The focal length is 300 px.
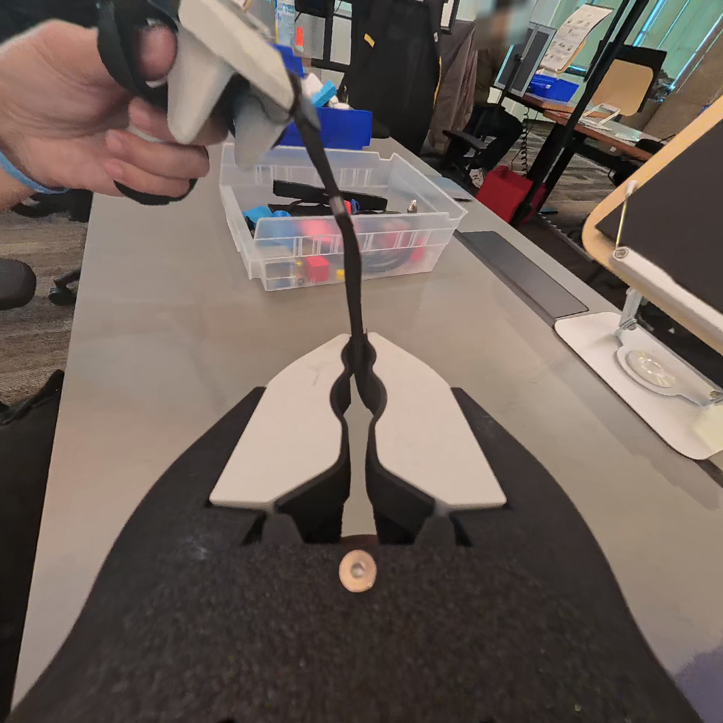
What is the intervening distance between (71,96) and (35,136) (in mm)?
44

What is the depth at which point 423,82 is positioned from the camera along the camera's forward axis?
1.339 m

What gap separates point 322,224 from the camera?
13.43 inches

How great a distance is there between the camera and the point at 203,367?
0.303 m

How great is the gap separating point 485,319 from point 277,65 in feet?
1.246

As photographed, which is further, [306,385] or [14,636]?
[14,636]

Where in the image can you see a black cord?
(346, 238)

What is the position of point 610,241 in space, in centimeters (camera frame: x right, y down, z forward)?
(29.3, -14.1, 35.7)

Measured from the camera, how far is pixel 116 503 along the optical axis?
217mm

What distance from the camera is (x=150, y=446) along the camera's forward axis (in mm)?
247

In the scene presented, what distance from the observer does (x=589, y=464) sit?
31.1 cm

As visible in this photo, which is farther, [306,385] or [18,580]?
[18,580]

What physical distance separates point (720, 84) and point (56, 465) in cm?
631.8

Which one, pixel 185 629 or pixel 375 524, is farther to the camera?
pixel 375 524

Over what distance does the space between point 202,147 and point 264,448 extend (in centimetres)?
22.6

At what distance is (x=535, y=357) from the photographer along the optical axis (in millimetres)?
405

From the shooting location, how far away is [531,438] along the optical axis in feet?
1.047

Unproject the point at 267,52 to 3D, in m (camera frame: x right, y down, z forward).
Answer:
(-0.041, -0.136, 0.133)
